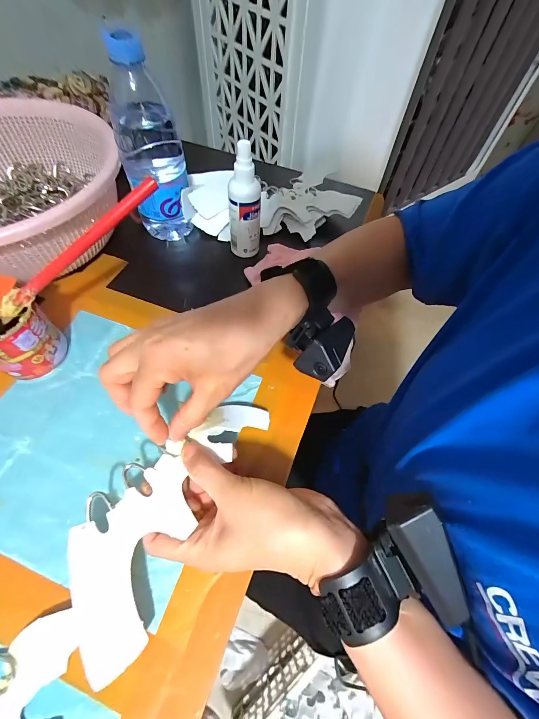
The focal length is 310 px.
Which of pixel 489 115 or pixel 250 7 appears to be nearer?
pixel 250 7

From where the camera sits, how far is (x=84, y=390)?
0.311 meters

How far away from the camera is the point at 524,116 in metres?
1.048

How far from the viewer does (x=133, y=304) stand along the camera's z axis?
0.371 metres

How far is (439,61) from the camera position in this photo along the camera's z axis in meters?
0.523

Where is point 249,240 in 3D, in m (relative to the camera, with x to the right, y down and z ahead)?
(-0.026, -0.153, 0.398)

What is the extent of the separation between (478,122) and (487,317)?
77.9 cm

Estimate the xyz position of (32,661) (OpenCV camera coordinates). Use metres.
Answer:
(-0.161, 0.205, 0.210)

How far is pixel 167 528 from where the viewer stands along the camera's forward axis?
0.720ft

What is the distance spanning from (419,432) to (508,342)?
0.287 feet

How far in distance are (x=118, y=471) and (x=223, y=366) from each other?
15.7 centimetres

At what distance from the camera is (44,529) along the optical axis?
0.251m

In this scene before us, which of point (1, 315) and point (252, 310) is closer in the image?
point (252, 310)

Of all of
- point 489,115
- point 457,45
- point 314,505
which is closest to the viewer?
point 314,505

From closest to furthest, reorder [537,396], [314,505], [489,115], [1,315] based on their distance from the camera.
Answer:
[537,396] < [314,505] < [1,315] < [489,115]

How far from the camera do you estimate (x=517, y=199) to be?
0.214 meters

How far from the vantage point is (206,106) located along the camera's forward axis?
2.567ft

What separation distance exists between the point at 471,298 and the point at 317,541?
0.214 meters

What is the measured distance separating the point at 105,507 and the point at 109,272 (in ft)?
0.955

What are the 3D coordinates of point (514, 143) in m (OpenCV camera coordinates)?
(0.910, -0.803, 1.143)

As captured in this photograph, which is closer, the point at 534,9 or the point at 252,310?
the point at 252,310

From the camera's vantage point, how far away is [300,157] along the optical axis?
751 millimetres

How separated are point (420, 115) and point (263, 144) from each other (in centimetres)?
33.0
